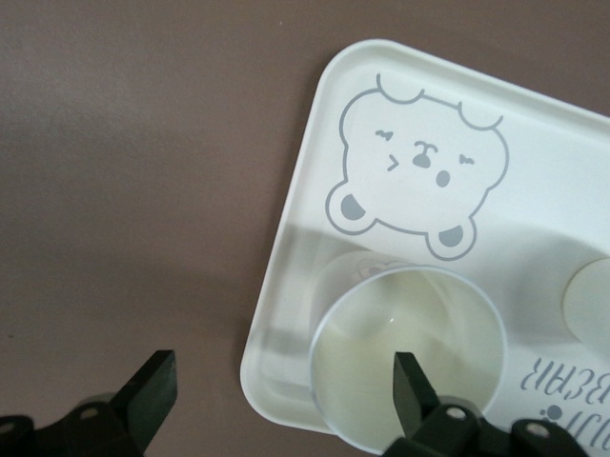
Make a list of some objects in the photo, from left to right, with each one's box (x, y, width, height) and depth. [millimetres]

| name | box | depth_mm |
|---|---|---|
| white tray | [241, 40, 369, 408] | 211 |
| white cup | [310, 251, 196, 203] | 219 |

